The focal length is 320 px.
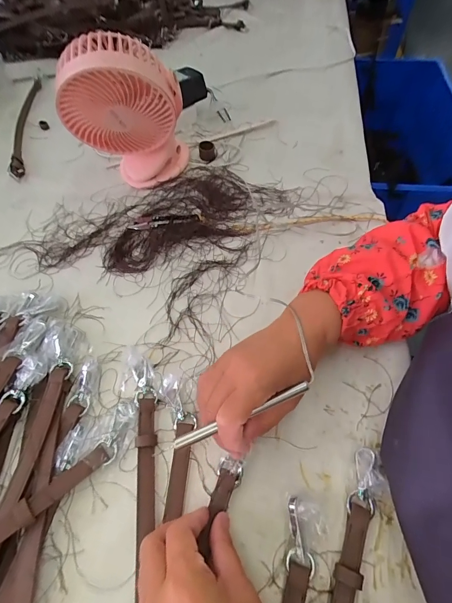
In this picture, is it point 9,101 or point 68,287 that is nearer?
point 68,287

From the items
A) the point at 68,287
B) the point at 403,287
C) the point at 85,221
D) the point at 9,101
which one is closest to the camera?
the point at 403,287

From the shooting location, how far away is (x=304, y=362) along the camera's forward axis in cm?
28.4

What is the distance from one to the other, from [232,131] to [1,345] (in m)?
0.47

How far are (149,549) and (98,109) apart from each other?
0.43 m

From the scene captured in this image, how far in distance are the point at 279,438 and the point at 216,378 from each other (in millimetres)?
87

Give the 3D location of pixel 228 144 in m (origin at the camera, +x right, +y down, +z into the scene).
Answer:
(0.003, -0.257, 0.529)

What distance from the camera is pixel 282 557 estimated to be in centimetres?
26.2

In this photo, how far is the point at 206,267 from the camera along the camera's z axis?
0.41m

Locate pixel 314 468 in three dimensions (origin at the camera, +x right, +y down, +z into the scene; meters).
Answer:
(0.081, 0.153, 0.296)

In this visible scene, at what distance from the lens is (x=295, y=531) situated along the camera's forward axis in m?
0.26

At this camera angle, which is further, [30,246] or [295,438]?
[30,246]

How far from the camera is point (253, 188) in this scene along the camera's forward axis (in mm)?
471

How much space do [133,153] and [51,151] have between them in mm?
183

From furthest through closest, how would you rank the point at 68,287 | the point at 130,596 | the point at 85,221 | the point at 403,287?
the point at 85,221 → the point at 68,287 → the point at 403,287 → the point at 130,596

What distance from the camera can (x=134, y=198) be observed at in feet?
1.54

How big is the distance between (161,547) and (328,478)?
0.15 m

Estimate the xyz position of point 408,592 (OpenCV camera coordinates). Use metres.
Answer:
(0.139, 0.220, 0.245)

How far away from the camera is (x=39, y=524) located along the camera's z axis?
271 mm

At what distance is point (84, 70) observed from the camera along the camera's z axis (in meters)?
0.33

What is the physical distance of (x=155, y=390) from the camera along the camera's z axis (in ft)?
1.09

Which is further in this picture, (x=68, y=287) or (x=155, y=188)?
(x=155, y=188)

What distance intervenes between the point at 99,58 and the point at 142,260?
0.21 m
